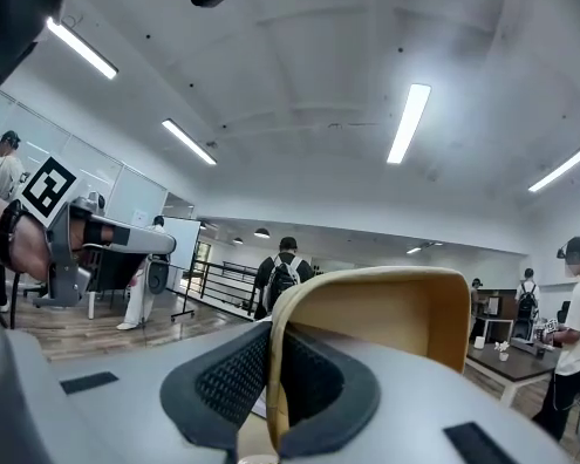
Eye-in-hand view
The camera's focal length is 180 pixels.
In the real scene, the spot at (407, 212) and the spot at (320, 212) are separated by one hundred seventy-six centimetres, point to point.
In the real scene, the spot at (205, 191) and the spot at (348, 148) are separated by three hundred seventy-eight centimetres, point to point.
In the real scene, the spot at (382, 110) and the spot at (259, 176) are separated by two hundred ninety-five centimetres, point to point.
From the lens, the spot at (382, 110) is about two hundred thirty-five centimetres away.
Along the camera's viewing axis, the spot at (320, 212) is three hundred sixty-four centimetres out.
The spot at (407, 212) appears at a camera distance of three hundred twenty-two centimetres.
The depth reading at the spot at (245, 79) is two hundred twenty-three centimetres.
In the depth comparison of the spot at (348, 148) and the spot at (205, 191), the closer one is the spot at (348, 148).
